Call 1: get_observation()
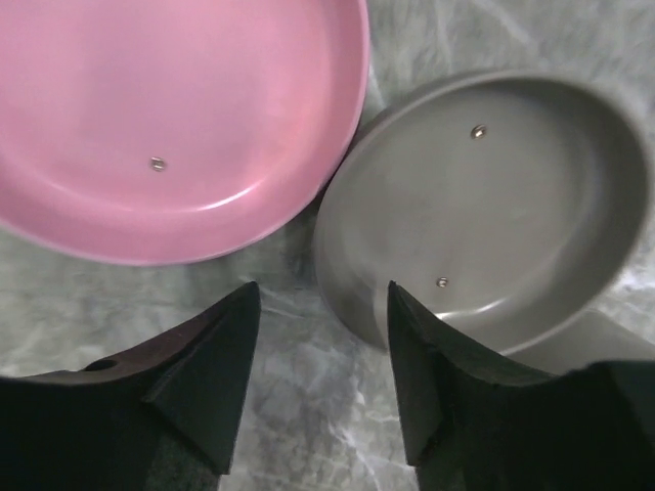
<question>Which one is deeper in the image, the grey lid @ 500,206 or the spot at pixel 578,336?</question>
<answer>The spot at pixel 578,336</answer>
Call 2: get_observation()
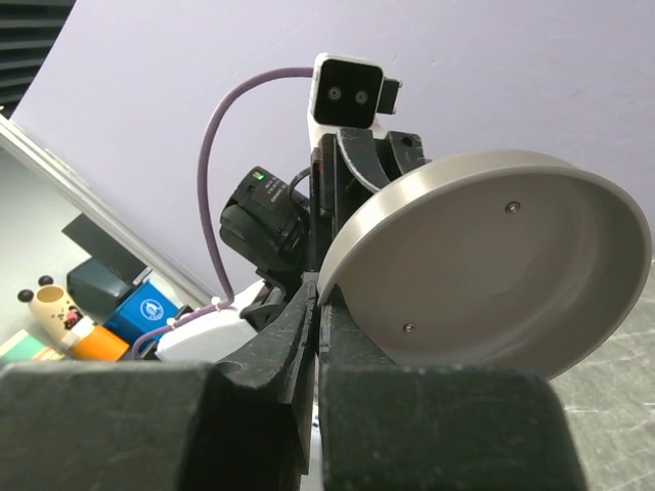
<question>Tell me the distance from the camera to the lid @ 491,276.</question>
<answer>15.5 centimetres</answer>
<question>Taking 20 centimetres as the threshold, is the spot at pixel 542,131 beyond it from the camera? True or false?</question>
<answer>True</answer>
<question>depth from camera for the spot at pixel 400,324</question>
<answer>16.3 centimetres</answer>
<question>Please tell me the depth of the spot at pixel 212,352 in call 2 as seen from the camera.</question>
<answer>43.1 centimetres</answer>
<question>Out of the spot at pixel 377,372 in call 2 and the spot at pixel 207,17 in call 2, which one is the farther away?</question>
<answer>The spot at pixel 207,17 in call 2</answer>
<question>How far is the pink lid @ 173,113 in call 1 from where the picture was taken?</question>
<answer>12.2 centimetres</answer>
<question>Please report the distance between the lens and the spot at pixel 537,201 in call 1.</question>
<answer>15.2 centimetres</answer>
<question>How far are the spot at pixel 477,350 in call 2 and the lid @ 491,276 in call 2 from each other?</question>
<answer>3.7 centimetres</answer>
